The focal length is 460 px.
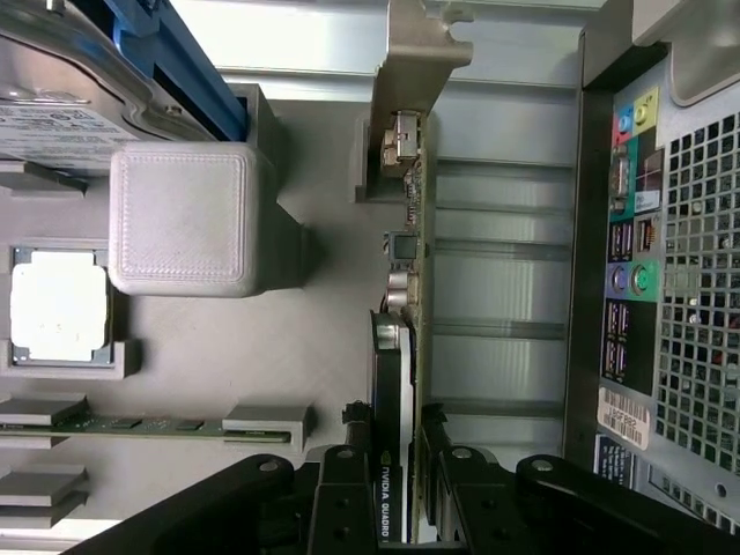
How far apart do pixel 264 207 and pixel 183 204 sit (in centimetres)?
1.4

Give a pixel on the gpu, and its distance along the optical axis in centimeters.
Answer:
(398, 347), 14.5 centimeters

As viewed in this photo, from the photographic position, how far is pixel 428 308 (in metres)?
0.227

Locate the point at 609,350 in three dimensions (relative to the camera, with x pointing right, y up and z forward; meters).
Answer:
(0.109, -0.031, 0.205)

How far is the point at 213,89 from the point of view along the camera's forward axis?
14.7 centimetres

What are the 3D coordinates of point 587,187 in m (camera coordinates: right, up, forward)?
(0.102, 0.044, 0.211)

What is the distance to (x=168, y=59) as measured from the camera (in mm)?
112

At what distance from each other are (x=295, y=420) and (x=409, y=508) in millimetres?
79

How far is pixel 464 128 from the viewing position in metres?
0.230

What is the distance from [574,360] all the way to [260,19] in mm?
228

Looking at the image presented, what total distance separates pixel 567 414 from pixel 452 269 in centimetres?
8.8

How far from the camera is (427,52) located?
11.4 centimetres

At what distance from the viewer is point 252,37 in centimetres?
22.9

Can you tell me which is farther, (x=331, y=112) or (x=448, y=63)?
(x=331, y=112)

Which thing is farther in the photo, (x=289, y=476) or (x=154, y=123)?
(x=154, y=123)

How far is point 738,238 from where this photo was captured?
138mm

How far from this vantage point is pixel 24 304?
0.207 m
